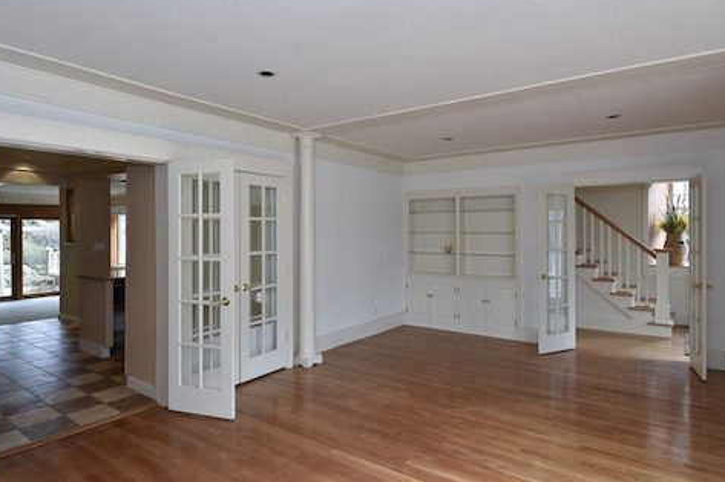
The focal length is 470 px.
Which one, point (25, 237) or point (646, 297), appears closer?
point (646, 297)

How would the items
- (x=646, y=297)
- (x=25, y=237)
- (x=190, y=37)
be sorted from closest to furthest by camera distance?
1. (x=190, y=37)
2. (x=646, y=297)
3. (x=25, y=237)

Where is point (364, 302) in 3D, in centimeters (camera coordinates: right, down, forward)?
(2, 93, 692)

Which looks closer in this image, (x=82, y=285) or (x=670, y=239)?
(x=82, y=285)

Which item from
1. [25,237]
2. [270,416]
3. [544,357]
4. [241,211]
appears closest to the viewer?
[270,416]

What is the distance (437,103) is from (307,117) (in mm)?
1320

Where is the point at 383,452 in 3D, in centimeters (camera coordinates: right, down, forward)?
(15, 151, 322)

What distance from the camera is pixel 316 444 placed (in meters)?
3.33

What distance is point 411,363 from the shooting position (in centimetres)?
555

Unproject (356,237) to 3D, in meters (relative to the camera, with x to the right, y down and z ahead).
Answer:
(-0.10, -0.03, 6.77)

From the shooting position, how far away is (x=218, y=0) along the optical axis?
247 centimetres

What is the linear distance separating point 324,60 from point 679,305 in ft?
24.9

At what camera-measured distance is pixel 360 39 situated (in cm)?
296

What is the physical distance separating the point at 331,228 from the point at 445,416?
3.13 metres

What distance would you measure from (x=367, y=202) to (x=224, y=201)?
3.37 m

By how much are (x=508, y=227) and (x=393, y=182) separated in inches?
77.2

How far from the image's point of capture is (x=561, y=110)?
4677 millimetres

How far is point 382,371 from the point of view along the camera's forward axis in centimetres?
521

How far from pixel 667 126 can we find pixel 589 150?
1.04m

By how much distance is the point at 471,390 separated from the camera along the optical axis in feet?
15.0

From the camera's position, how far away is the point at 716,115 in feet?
16.0

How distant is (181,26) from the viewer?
2.77 metres

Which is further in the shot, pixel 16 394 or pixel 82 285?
pixel 82 285
